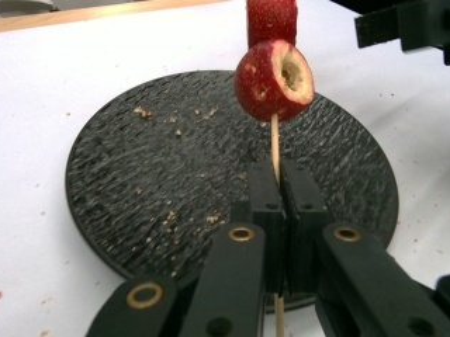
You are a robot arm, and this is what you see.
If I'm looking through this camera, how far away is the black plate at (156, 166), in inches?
Somewhere near 7.8 inches.
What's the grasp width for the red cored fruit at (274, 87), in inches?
Roughly 1.0 inches.
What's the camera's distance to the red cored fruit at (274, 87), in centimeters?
Somewhere near 9.6 centimeters.
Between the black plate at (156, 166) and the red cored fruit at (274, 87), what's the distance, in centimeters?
Approximately 12.4 centimeters.
